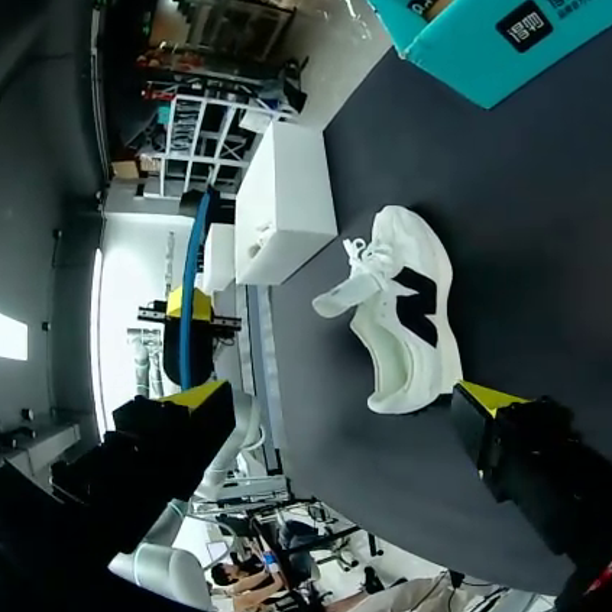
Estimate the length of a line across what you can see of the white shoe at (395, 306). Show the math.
True span: about 23.3 cm
Edge pixels: (358, 240), (443, 392)
Span in pixels = sqrt((443 - 358)^2 + (392 - 240)^2) = 174 px
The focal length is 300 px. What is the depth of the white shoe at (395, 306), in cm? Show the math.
Depth = focal length * true span / span in pixels = 300 * 23.3 / 174 = 40.2 cm
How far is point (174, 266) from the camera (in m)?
4.145
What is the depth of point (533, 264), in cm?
28.8
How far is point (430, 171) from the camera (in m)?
0.424
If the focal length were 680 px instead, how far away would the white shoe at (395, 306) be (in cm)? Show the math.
Depth = focal length * true span / span in pixels = 680 * 23.3 / 174 = 91.1 cm
